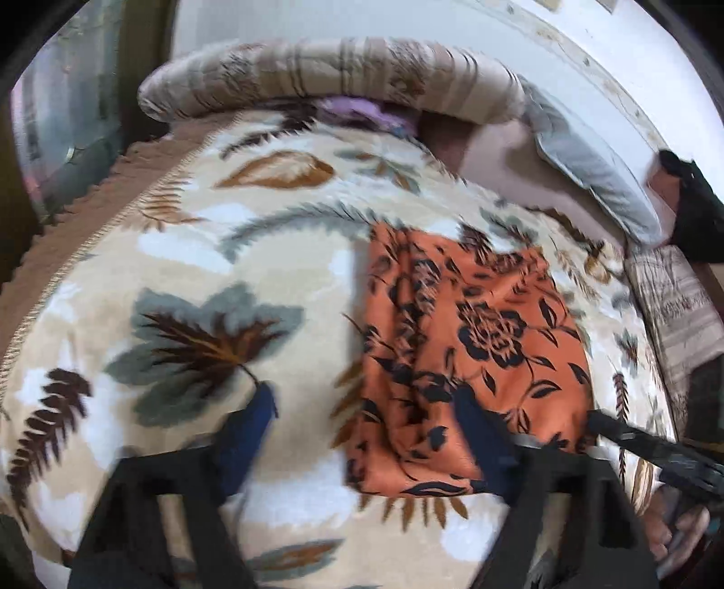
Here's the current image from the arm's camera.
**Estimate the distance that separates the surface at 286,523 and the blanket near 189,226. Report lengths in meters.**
~0.295 m

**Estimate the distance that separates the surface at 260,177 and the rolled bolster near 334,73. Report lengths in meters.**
~0.225 m

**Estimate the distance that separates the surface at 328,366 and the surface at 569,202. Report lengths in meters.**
~0.716 m

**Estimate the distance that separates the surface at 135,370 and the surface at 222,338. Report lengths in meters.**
~0.078 m

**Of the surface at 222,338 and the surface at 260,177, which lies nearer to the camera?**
the surface at 222,338

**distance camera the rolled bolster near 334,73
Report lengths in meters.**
~0.326 m

